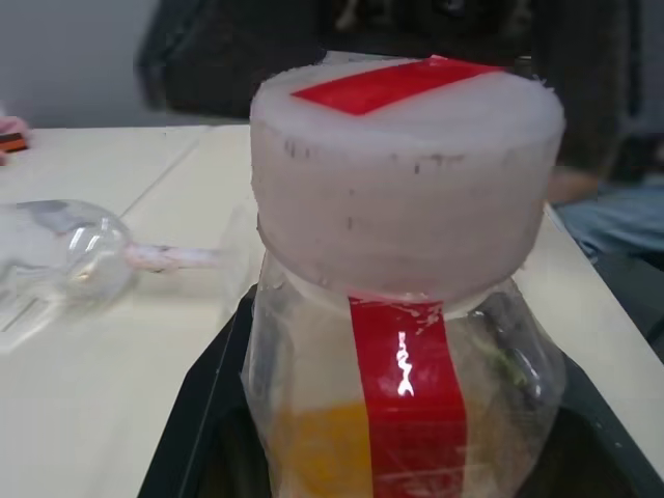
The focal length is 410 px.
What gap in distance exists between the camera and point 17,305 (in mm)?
285

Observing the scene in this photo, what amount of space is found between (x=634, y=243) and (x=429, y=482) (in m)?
1.050

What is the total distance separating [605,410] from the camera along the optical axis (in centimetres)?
6.2

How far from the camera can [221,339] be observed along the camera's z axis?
0.230 feet

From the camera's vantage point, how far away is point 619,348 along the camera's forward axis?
0.753 feet

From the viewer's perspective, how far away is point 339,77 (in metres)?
0.066

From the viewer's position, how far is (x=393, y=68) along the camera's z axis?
0.215 feet

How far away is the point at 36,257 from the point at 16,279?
2.2 centimetres

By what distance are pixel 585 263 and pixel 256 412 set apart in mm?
302

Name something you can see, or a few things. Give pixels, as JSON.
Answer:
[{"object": "wine glass", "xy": [64, 266]}]

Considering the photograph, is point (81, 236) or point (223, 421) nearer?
point (223, 421)

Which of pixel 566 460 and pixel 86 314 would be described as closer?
pixel 566 460

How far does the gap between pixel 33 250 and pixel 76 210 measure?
36 millimetres

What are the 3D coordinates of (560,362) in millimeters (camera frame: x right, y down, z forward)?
(37, 18, 66)

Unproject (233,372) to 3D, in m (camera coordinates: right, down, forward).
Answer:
(-0.016, 0.020, 0.065)

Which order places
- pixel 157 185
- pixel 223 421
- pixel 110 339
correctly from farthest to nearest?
pixel 157 185 > pixel 110 339 > pixel 223 421

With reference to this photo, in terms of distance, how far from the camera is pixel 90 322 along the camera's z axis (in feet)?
0.876

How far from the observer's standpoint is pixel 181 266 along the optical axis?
254 millimetres
